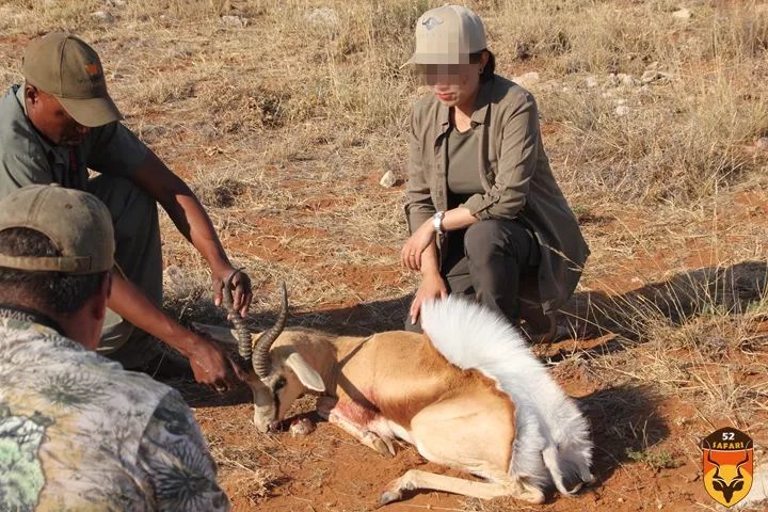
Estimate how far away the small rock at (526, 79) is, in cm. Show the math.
Endpoints: (515, 82), (538, 74)
Actual size ≈ 23.8 cm
Apparent size = √((538 - 515)² + (82 - 74)²) = 24 px
Focal length ≈ 990 px
Depth = focal length × actual size / apparent size = 990 × 23.8 / 24 = 981.8 cm
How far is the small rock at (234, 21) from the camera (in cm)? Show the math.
Endpoints: (221, 18), (248, 23)
Actual size ≈ 33.0 cm
Apparent size = √((248 - 221)² + (23 - 18)²) = 27 px
Depth = focal length × actual size / apparent size = 990 × 33.0 / 27 = 1210.0 cm
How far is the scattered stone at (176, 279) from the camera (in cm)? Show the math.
Endpoints: (172, 264), (183, 298)
Actual size ≈ 20.6 cm
Apparent size = √((183 - 172)² + (298 - 264)²) = 36 px
Depth = focal length × actual size / apparent size = 990 × 20.6 / 36 = 566.5 cm
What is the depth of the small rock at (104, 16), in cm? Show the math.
Endpoints: (91, 15), (114, 17)
Actual size ≈ 28.9 cm
Apparent size = √((114 - 91)² + (17 - 15)²) = 23 px
Depth = focal length × actual size / apparent size = 990 × 28.9 / 23 = 1244.0 cm
